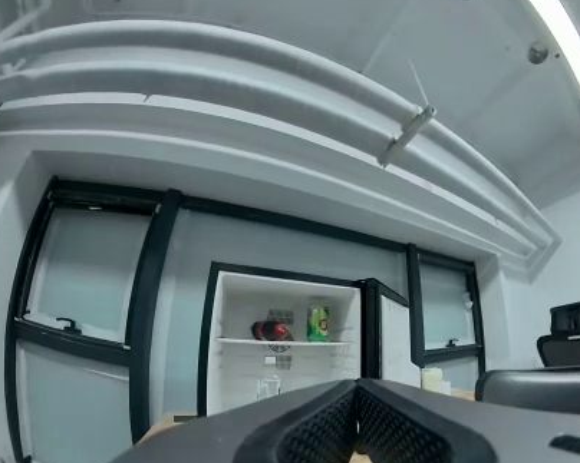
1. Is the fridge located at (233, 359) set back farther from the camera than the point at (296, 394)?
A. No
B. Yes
B
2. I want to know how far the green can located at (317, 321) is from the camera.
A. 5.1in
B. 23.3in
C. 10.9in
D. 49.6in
B
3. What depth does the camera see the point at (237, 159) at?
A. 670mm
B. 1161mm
B
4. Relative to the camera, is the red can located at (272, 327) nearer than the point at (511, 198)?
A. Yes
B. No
A
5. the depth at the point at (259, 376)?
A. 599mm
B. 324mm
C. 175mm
A
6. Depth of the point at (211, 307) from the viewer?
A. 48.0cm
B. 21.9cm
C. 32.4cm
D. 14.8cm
A
